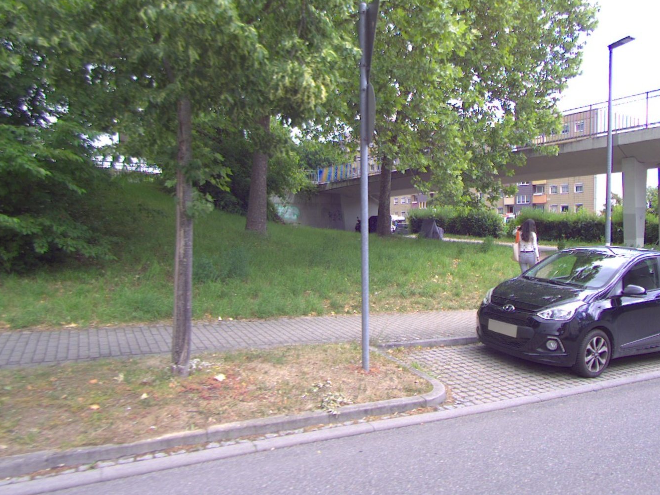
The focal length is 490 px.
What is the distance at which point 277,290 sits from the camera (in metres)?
8.91

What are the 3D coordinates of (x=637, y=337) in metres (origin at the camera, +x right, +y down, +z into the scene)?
(3.91, 1.10, 5.97)

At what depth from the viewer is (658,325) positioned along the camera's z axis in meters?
6.17

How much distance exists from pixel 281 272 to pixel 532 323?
17.8ft

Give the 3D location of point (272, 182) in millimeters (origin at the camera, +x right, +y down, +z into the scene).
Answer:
(-2738, -2998, 23749)

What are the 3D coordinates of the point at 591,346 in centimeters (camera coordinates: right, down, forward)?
(309, 113, 560)

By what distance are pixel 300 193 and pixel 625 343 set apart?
2838 centimetres

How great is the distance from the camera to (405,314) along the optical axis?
8.18 m

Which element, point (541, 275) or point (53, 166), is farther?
point (53, 166)

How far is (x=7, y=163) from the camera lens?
798 centimetres

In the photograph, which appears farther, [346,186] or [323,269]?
[346,186]

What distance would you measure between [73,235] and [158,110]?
5684 millimetres

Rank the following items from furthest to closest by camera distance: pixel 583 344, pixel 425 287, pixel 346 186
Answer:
pixel 346 186, pixel 425 287, pixel 583 344

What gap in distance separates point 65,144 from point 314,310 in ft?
15.6

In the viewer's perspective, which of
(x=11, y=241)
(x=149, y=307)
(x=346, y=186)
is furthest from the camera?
(x=346, y=186)

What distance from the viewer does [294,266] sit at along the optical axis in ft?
33.7

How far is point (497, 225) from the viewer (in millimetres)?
31254

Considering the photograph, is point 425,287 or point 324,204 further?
point 324,204

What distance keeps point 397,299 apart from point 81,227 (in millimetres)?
6004

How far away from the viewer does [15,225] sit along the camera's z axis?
831 cm

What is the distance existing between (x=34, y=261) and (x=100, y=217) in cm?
194

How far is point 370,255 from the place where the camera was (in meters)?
12.3

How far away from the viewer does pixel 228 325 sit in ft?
22.2
